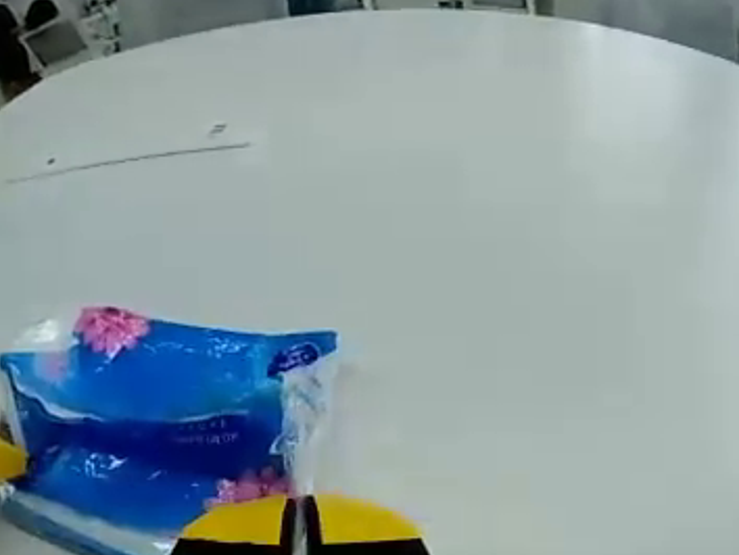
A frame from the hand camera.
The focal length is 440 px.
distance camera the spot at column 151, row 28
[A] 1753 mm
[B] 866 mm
B
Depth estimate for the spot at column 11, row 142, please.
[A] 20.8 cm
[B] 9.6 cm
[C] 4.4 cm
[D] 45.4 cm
D
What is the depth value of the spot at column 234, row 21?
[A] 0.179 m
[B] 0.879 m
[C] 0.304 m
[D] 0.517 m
B
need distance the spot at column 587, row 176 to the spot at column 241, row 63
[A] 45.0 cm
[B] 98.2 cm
A
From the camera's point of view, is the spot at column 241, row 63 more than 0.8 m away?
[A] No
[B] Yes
A
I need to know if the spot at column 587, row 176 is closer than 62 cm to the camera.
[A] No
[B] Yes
B
